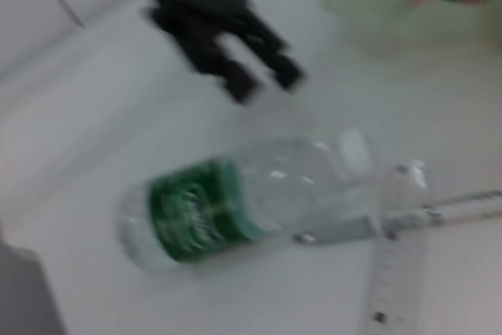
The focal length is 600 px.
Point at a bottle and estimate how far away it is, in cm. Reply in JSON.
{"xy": [253, 193], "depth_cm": 39.3}
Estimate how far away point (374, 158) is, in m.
0.43
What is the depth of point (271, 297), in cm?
36.8
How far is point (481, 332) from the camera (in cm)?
29.9
